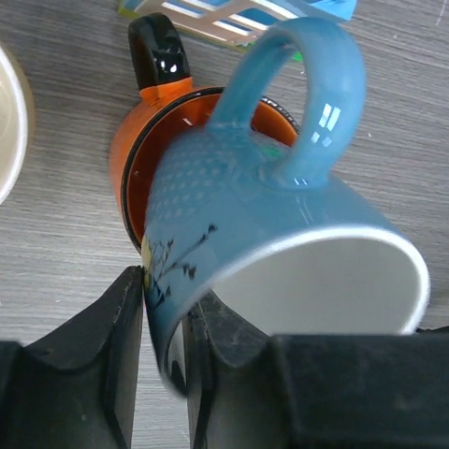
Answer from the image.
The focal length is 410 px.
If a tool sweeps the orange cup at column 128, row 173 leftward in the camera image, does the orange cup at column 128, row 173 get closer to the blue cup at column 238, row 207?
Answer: no
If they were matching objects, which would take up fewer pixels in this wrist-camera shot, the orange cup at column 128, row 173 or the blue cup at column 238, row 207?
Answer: the orange cup
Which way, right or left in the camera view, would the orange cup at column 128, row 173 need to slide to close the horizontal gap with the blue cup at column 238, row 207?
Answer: right
